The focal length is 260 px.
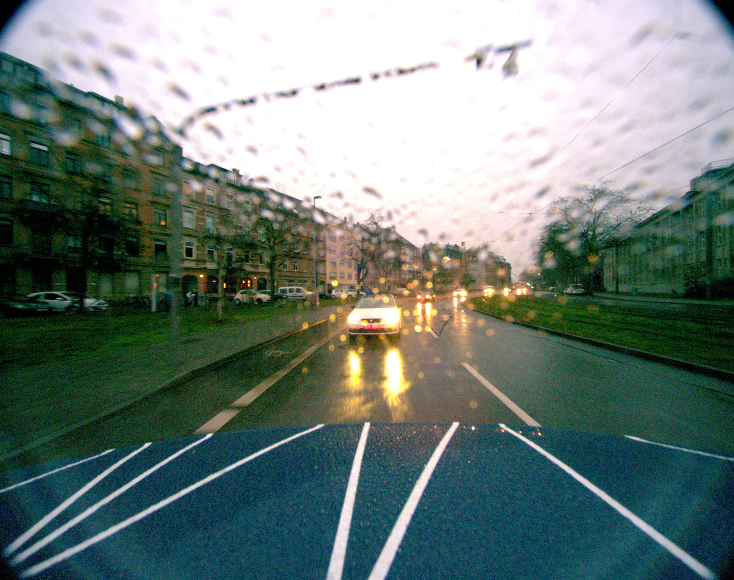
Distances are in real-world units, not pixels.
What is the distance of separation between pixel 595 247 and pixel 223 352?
50150 millimetres

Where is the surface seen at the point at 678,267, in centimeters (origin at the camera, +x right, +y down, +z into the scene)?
(4204, -308, 3532)

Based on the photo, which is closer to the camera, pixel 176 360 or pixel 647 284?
pixel 176 360

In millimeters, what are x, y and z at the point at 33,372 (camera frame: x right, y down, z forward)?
(-6757, 1673, 5328)

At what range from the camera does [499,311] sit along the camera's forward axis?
16.5 meters

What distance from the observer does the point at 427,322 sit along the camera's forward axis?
42.7 feet

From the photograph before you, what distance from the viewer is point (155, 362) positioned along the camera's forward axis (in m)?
6.06

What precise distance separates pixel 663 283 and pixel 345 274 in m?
53.0

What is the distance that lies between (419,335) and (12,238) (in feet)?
124

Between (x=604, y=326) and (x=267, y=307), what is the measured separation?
20752 millimetres

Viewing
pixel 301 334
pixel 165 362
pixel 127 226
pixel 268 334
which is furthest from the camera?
pixel 127 226

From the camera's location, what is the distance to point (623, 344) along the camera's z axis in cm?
676

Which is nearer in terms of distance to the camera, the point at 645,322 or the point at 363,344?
the point at 363,344

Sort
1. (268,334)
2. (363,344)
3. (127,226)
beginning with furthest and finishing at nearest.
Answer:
(127,226)
(268,334)
(363,344)

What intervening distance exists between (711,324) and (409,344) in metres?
11.8

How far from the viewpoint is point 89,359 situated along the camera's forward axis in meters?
6.46

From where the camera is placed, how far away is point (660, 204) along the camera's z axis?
1372 inches

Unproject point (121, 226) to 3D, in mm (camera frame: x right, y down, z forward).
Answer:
(-24028, -6226, 25778)

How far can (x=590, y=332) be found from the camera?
29.0ft

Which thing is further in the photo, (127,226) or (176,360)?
(127,226)

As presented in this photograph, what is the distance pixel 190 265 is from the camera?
31985 mm

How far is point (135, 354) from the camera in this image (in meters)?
6.73

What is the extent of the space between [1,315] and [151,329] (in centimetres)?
918
